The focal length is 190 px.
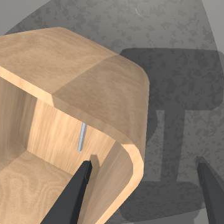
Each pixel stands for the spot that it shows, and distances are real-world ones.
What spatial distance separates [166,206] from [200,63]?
161 millimetres

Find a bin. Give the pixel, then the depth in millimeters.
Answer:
(35, 137), 181 millimeters

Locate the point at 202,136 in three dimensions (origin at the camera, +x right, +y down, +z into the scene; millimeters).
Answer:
(75, 21, 148)

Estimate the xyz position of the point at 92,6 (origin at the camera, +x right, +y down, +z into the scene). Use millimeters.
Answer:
(-15, -73, 121)

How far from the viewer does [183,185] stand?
0.581 feet

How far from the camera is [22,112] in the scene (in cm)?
17.0

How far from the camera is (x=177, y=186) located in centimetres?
17.9

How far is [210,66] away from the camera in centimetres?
12.3

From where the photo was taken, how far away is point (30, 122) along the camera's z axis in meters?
0.17

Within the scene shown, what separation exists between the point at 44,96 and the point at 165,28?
0.320ft

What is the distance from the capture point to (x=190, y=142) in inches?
6.03

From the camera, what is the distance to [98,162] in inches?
7.01

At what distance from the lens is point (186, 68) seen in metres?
0.13
